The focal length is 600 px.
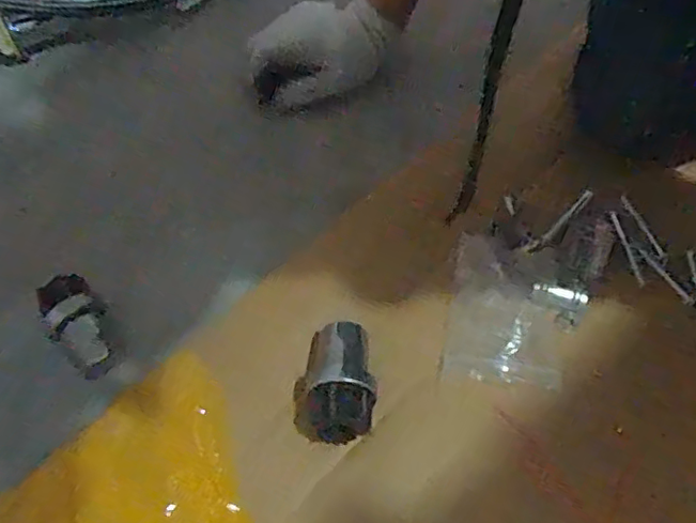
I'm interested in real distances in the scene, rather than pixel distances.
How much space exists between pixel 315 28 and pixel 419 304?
0.833ft

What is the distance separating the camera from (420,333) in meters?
0.39

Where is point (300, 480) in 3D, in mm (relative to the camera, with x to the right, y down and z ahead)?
(-27, 127, 338)

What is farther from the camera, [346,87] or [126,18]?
[126,18]

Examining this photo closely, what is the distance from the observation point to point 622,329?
404mm

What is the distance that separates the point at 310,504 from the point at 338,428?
49mm

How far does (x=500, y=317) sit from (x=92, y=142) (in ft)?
1.30

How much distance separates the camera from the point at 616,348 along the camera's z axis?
0.40 meters

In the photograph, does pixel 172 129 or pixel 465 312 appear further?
pixel 172 129

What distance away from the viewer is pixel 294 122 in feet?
1.63

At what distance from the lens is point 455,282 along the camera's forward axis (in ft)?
1.32

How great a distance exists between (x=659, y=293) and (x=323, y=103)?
28.1cm

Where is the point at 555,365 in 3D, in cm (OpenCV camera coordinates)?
(12.6, 6.4, 38.1)

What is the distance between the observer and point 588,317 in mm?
406

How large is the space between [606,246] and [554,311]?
64 mm

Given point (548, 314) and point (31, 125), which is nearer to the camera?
point (548, 314)

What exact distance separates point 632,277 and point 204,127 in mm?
391

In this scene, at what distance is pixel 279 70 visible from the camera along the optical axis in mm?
497

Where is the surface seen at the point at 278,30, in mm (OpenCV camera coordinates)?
(-59, -194, 505)

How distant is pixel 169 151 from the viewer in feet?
1.86

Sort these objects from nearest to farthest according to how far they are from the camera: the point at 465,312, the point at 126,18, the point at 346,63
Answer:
the point at 465,312 → the point at 346,63 → the point at 126,18

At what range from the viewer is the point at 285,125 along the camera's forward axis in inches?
19.59

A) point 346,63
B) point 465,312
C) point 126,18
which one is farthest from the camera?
point 126,18
